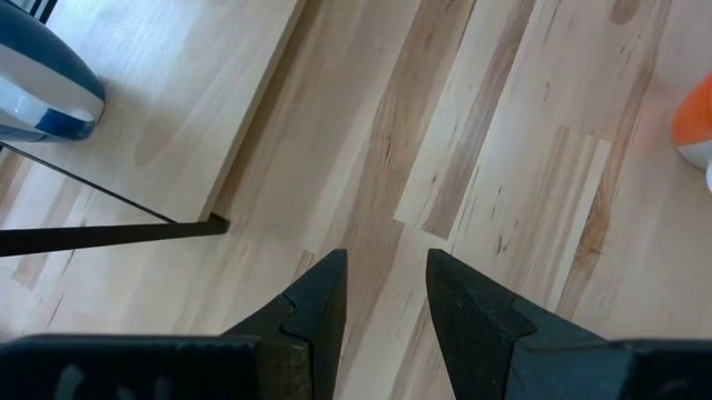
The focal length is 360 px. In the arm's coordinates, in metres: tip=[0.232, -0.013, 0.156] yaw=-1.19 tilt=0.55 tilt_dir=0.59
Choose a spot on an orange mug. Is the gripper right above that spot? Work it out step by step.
Orange mug: pixel (693, 117)
Going straight down, the gripper lands at: (401, 270)
Error right in the picture ≈ 0.192 m
Error up in the picture ≈ 0.098 m
Picture right, in the arm's axes = (cos(yaw), sin(yaw)) = (cos(-1.19), sin(-1.19)) = (0.372, -0.928)
Picture up, in the arm's axes = (-sin(yaw), cos(yaw)) = (0.928, 0.372)
Move = error right × picture right + error up × picture up = 0.192 × (0.372, -0.928) + 0.098 × (0.928, 0.372) = (0.162, -0.142) m
Goal = tip + move = (0.232, -0.013) + (0.162, -0.142) = (0.394, -0.155) m
Distance to move = √(0.162² + (-0.142)²) = 0.215 m
Lined up (within 0.02 m)? 0.215 ≥ 0.02, so no
